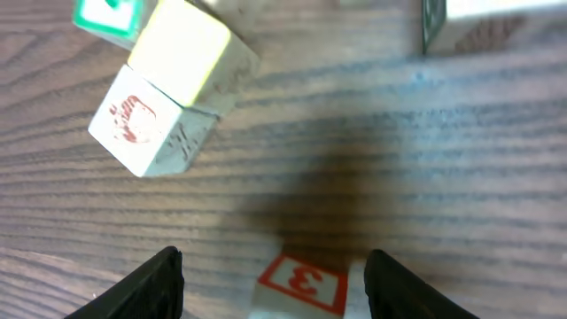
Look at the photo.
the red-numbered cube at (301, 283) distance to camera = 10.0 centimeters
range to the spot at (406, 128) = 10.8 centimeters
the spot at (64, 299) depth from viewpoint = 15.2 centimeters
